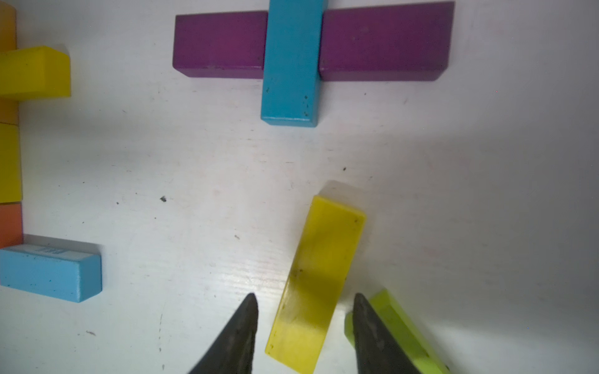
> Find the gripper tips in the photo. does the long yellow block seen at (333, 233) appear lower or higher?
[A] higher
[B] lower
A
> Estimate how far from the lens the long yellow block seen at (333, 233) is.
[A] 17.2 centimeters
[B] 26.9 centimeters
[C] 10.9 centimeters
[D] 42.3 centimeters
C
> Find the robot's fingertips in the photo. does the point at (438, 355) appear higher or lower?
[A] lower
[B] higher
A
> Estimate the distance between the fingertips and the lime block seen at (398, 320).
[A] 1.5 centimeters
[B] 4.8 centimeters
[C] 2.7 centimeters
B
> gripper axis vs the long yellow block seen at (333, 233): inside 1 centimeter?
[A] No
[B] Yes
A
